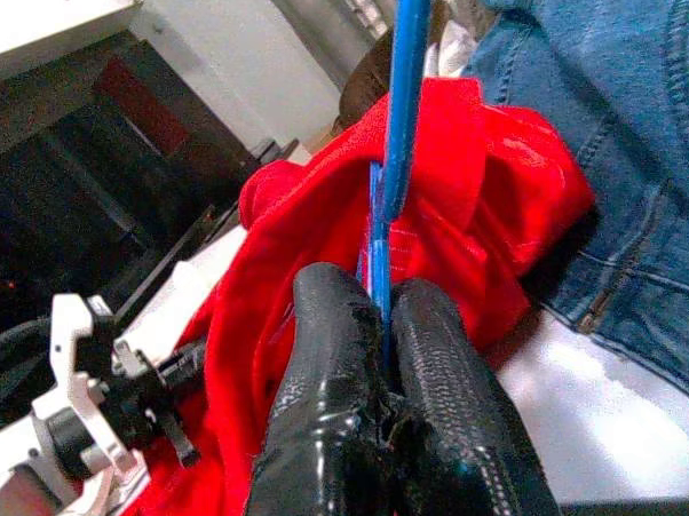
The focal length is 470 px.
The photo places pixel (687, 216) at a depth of 178mm.
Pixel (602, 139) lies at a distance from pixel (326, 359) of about 213mm.
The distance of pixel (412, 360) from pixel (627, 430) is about 145mm.
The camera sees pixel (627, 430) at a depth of 170mm.
